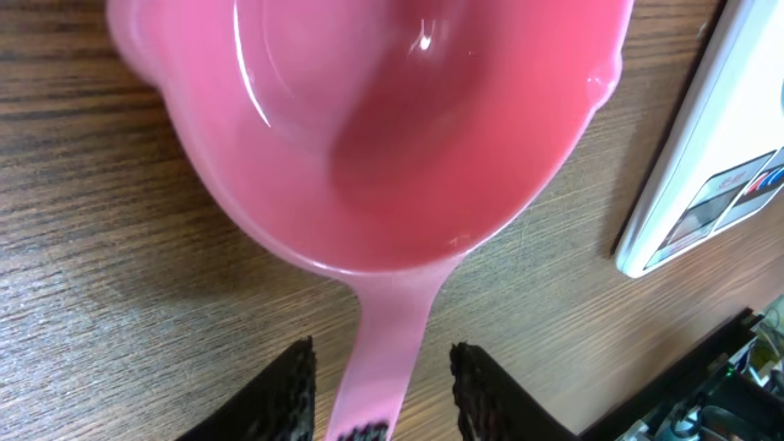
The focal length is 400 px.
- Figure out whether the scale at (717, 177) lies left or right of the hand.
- Right.
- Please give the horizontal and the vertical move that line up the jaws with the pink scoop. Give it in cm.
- Left 0.1 cm, up 5.5 cm.
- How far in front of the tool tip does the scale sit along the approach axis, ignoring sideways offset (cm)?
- 8.3 cm.
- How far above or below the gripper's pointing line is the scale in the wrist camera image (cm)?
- Up 1.8 cm.
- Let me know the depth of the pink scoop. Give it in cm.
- 8.3 cm.
